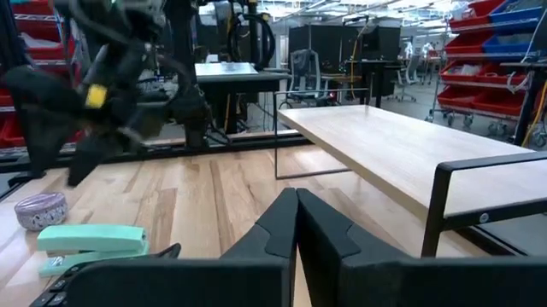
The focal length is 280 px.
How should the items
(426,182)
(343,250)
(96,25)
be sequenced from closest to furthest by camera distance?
(343,250), (426,182), (96,25)

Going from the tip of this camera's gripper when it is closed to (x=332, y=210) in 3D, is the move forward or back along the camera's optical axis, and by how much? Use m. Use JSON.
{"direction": "back", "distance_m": 0.026}

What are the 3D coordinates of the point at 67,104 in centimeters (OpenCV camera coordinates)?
(-22.6, -5.5, 30.3)

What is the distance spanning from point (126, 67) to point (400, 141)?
0.363 meters

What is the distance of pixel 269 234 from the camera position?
0.067 metres

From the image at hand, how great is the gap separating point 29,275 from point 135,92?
0.898ft

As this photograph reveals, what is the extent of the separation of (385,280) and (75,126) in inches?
15.56

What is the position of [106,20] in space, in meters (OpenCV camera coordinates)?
(-0.195, -0.159, 0.324)

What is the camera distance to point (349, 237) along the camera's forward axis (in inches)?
2.60

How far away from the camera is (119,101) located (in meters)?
0.352

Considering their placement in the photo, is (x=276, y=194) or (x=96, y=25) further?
(x=276, y=194)

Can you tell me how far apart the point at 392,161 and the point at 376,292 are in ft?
0.827

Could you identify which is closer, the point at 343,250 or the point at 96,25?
the point at 343,250

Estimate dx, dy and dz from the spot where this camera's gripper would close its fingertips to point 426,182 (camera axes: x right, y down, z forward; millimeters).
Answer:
(115, 5, 115)

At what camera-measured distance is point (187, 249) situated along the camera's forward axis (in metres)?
0.397

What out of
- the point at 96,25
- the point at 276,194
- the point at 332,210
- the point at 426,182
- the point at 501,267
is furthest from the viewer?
the point at 276,194

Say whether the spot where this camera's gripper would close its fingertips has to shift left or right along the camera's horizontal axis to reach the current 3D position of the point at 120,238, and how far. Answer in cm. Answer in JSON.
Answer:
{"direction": "left", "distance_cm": 19.3}

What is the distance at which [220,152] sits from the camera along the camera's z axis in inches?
32.55

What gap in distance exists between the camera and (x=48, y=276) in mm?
352

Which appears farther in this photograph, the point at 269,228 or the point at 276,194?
the point at 276,194

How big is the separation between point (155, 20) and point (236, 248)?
0.424 metres

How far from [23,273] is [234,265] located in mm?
477

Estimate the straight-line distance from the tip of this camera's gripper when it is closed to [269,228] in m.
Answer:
0.040

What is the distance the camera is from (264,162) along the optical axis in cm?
74.0

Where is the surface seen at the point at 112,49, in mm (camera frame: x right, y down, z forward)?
(-204, -135, 351)

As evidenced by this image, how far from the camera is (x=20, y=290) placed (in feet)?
1.087

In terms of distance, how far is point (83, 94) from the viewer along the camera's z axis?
0.319m
